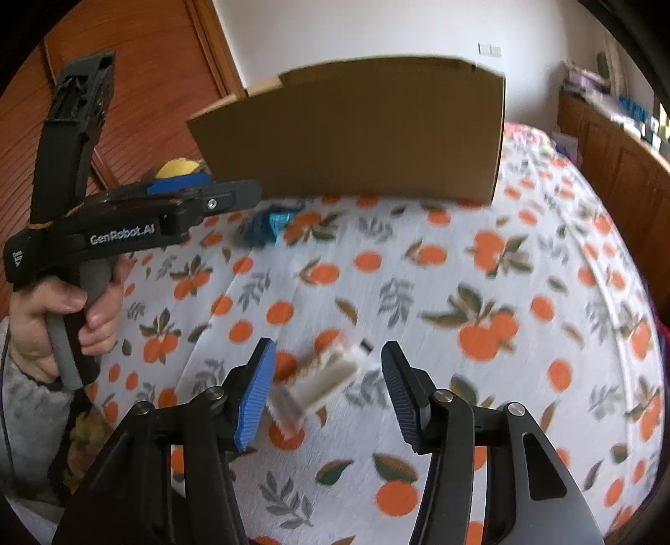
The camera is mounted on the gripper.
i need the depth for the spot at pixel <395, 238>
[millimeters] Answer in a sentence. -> The distance from the camera to the spot at pixel <395, 238> is 197 mm.
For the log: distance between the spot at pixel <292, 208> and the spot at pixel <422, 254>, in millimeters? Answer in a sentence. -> Measured in 3D, the distance from the spot at pixel <292, 208> to the spot at pixel <422, 254> is 137 mm.
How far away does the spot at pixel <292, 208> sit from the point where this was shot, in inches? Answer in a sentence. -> The range from the camera to the spot at pixel <292, 208> is 9.9 in.
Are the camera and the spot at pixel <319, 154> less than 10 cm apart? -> No
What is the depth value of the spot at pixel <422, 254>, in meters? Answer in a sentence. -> Along the camera's viewing axis, the spot at pixel <422, 254> is 0.181 m out.
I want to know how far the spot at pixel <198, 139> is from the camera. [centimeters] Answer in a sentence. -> The camera is separated from the spot at pixel <198, 139> by 22.7 cm.
